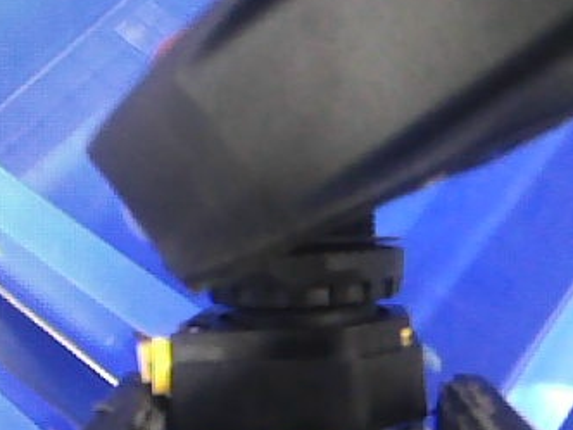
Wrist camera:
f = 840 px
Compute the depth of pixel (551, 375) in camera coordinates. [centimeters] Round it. 23 cm
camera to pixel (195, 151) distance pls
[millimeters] 94 mm
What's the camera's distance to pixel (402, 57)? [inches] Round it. 4 in
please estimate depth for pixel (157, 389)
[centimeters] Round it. 11 cm
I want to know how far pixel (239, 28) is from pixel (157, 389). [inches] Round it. 2 in
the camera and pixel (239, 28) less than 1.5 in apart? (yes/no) No
